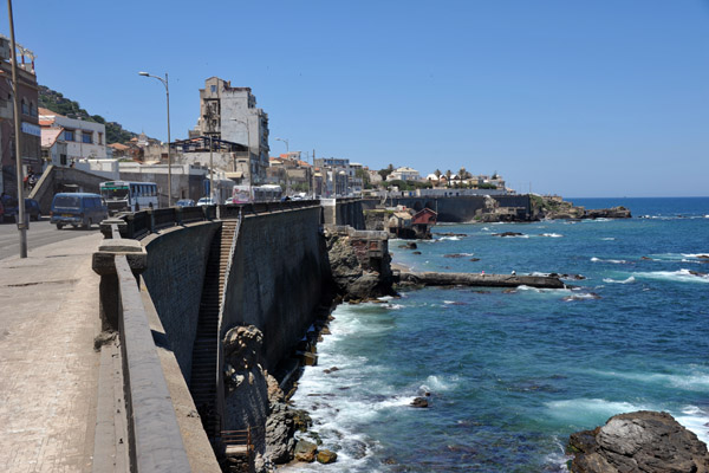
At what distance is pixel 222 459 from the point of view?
14.4 meters

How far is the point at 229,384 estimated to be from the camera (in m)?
18.6

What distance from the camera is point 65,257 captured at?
1939 cm

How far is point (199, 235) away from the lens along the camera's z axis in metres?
21.1

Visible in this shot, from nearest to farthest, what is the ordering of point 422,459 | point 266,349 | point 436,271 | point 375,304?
point 422,459, point 266,349, point 375,304, point 436,271

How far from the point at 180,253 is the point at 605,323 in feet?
104

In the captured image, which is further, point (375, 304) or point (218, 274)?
point (375, 304)

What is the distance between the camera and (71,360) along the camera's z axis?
329 inches

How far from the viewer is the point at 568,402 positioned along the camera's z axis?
80.9 feet

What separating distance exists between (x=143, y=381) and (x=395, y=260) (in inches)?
2581

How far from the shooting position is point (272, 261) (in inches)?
1195

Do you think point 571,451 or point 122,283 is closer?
point 122,283

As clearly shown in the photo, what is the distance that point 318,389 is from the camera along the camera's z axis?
84.2 feet

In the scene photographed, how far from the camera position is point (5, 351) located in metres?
8.70

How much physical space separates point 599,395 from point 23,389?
938 inches

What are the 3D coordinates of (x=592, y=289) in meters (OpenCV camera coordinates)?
(21.56, 4.76, 53.97)

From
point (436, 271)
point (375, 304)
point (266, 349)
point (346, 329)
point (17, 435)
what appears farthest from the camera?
point (436, 271)

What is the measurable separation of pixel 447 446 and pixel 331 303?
24.4m

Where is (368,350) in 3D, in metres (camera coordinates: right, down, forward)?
(0.73, 6.09, 31.86)

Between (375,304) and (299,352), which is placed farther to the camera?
(375,304)

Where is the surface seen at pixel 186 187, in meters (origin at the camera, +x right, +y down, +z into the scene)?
(-18.68, -5.44, 66.12)

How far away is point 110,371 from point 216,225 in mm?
16607

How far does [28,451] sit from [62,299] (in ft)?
24.3
